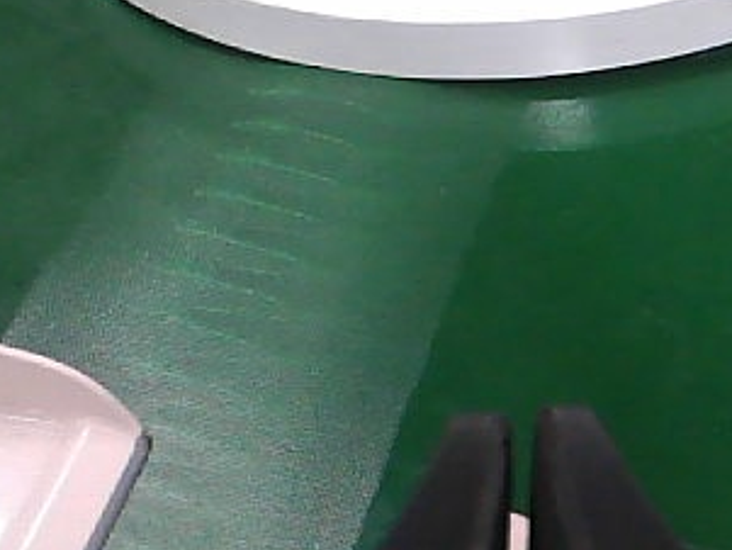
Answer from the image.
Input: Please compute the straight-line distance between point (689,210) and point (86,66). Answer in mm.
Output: ~275 mm
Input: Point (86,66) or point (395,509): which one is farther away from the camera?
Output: Point (86,66) lies farther out.
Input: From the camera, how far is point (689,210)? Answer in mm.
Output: 442 mm, roughly.
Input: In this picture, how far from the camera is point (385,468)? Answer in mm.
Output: It's 399 mm away.
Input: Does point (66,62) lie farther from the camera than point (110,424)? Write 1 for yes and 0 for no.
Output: 1
